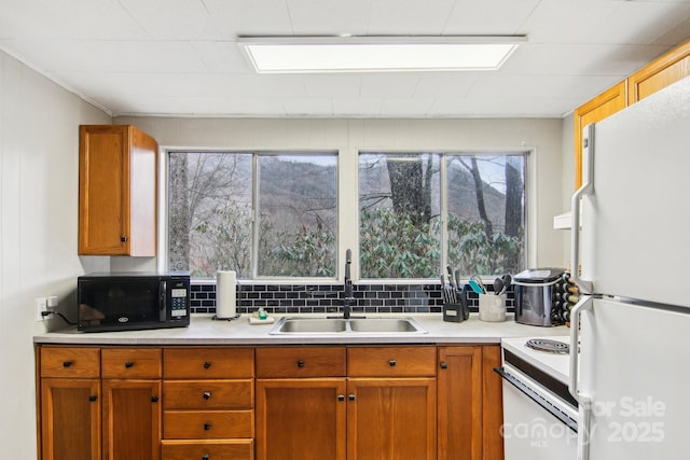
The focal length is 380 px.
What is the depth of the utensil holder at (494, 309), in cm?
249.8
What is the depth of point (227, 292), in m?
2.498
